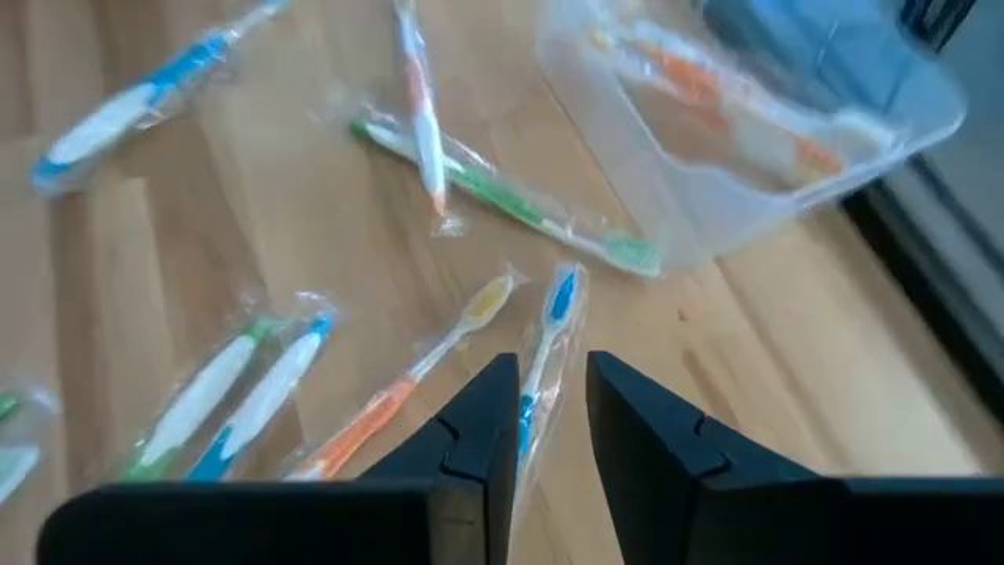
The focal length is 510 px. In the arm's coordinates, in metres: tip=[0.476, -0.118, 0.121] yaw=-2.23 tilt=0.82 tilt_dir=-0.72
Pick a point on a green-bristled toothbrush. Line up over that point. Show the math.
Green-bristled toothbrush: at (629, 253)
Going straight down, the gripper lands at: (518, 450)
Error right in the picture ≈ 0.057 m
Error up in the picture ≈ 0.096 m
Picture right, in the arm's axes = (cos(yaw), sin(yaw)) = (cos(-2.23), sin(-2.23)) = (-0.612, -0.790)
Picture up, in the arm's axes = (-sin(yaw), cos(yaw)) = (0.790, -0.612)
Move = error right × picture right + error up × picture up = 0.057 × (-0.612, -0.790) + 0.096 × (0.790, -0.612) = (0.041, -0.104) m
Goal = tip + move = (0.476, -0.118) + (0.041, -0.104) = (0.517, -0.222) m
Length of the move = √(0.041² + (-0.104)²) = 0.112 m
Lined up already (within 0.02 m)? 0.112 ≥ 0.02, so no
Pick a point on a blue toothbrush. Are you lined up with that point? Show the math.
Blue toothbrush: at (559, 306)
Going straight down, the gripper lands at: (518, 450)
Error right in the picture ≈ 0.020 m
Error up in the picture ≈ 0.066 m
Picture right, in the arm's axes = (cos(yaw), sin(yaw)) = (cos(-2.23), sin(-2.23)) = (-0.612, -0.790)
Picture up, in the arm's axes = (-sin(yaw), cos(yaw)) = (0.790, -0.612)
Move = error right × picture right + error up × picture up = 0.020 × (-0.612, -0.790) + 0.066 × (0.790, -0.612) = (0.040, -0.056) m
Goal = tip + move = (0.476, -0.118) + (0.040, -0.056) = (0.516, -0.174) m
Length of the move = √(0.040² + (-0.056)²) = 0.069 m
Lined up (within 0.02 m)? 0.069 ≥ 0.02, so no
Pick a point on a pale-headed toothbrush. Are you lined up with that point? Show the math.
Pale-headed toothbrush: at (204, 393)
Going straight down, the gripper lands at: (518, 450)
Error right in the picture ≈ -0.132 m
Error up in the picture ≈ 0.020 m
Picture right, in the arm's axes = (cos(yaw), sin(yaw)) = (cos(-2.23), sin(-2.23)) = (-0.612, -0.790)
Picture up, in the arm's axes = (-sin(yaw), cos(yaw)) = (0.790, -0.612)
Move = error right × picture right + error up × picture up = -0.132 × (-0.612, -0.790) + 0.020 × (0.790, -0.612) = (0.097, 0.092) m
Goal = tip + move = (0.476, -0.118) + (0.097, 0.092) = (0.573, -0.026) m
Length of the move = √(0.097² + 0.092²) = 0.134 m
Lined up (within 0.02 m)? 0.134 ≥ 0.02, so no
